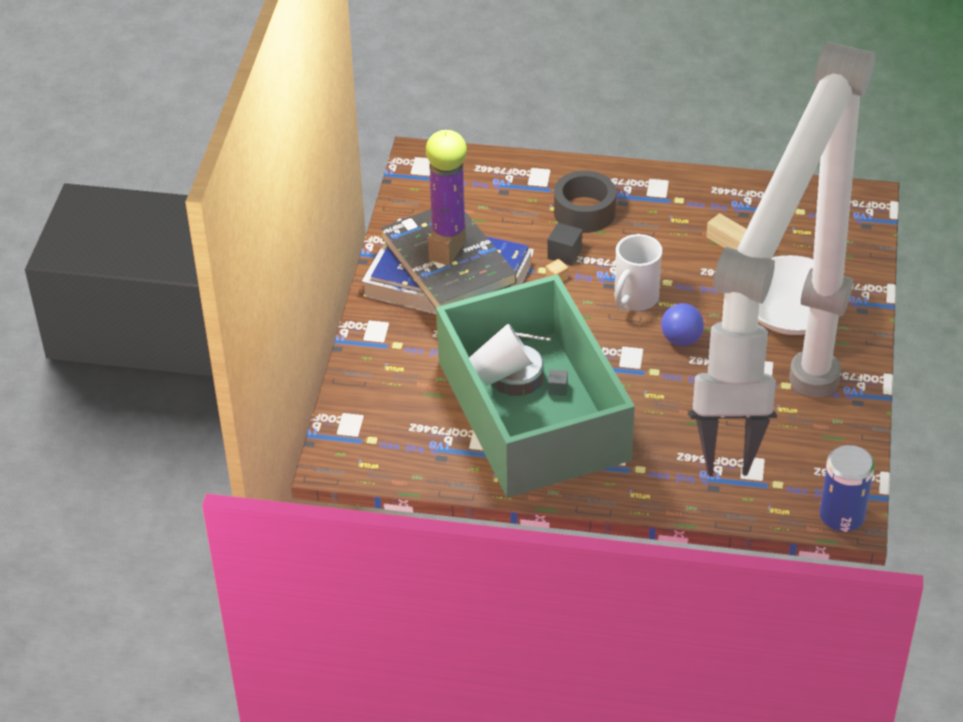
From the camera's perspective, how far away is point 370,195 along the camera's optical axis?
4.692 m

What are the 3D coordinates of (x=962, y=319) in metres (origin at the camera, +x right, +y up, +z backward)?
(1.016, 0.088, -4.382)

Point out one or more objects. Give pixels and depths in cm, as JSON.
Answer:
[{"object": "book", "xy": [456, 278], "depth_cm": 328.9}]

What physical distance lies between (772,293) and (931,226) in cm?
136.8

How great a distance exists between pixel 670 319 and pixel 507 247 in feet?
1.027

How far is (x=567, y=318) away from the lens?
3.194 m

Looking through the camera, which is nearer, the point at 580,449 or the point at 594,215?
the point at 580,449

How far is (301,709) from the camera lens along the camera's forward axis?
114.33 inches

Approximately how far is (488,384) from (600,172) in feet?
2.003

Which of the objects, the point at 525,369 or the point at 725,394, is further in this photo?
the point at 525,369

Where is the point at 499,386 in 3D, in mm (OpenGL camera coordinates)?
(28, -40, -3189)

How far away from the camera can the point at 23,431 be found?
420.4cm

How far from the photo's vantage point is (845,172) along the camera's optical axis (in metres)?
2.820

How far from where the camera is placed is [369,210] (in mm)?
4656

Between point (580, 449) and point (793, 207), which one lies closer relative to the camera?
point (793, 207)

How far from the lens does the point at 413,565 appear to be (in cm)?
262.9

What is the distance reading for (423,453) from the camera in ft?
10.241

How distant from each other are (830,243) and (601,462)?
0.468m
